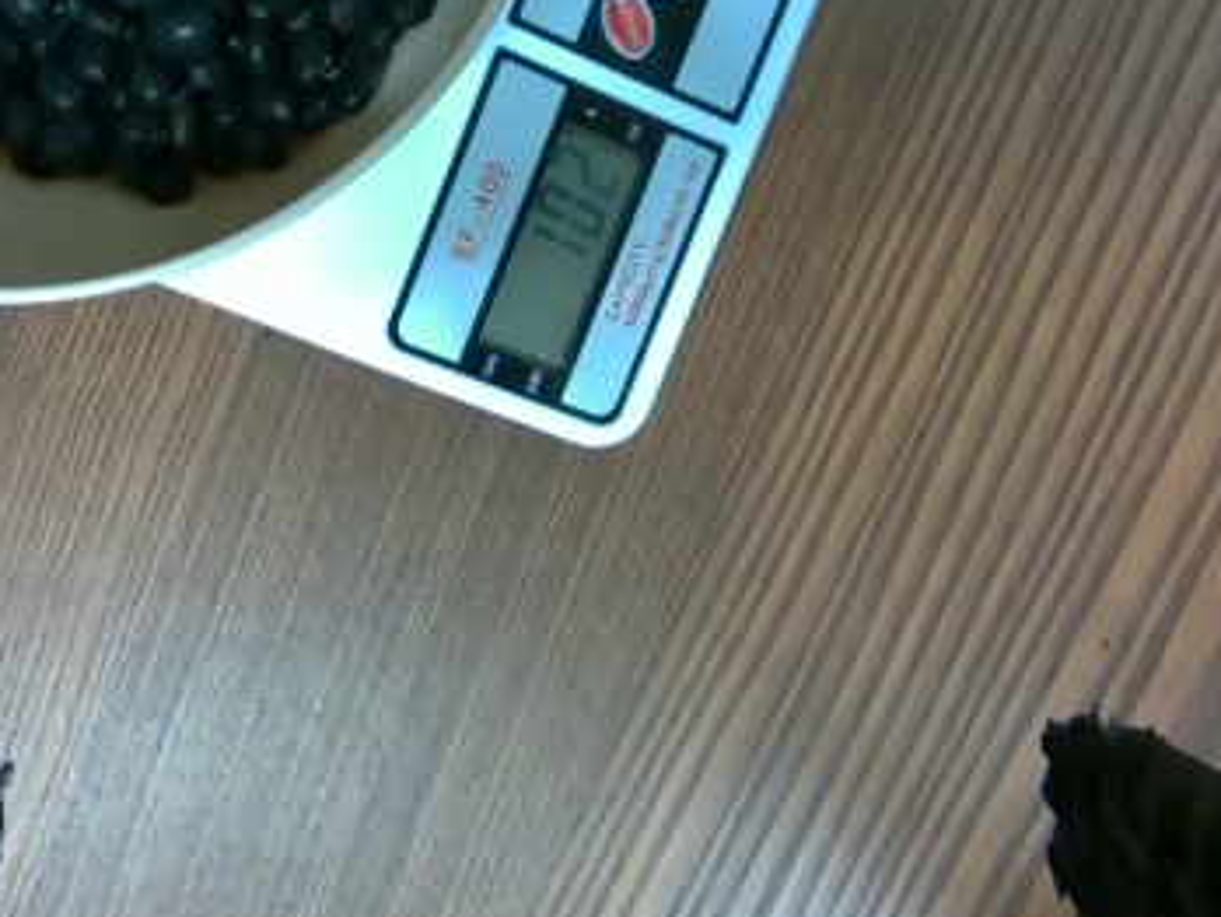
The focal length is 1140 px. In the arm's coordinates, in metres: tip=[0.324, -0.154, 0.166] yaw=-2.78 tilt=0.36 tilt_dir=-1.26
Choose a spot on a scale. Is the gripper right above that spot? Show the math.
Scale: at (498, 267)
Spot straight below the gripper: (534, 444)
Gap right in the picture ≈ -0.008 m
Gap up in the picture ≈ 0.043 m
Picture right, in the arm's axes = (cos(yaw), sin(yaw)) = (cos(-2.78), sin(-2.78)) = (-0.935, -0.354)
Picture up, in the arm's axes = (-sin(yaw), cos(yaw)) = (0.354, -0.935)
Move = gap right × picture right + gap up × picture up = -0.008 × (-0.935, -0.354) + 0.043 × (0.354, -0.935) = (0.023, -0.037) m
New position = tip + move = (0.324, -0.154) + (0.023, -0.037) = (0.347, -0.191) m
Length of the move = √(0.023² + (-0.037)²) = 0.044 m
Lined up (within 0.02 m)? 0.044 ≥ 0.02, so no
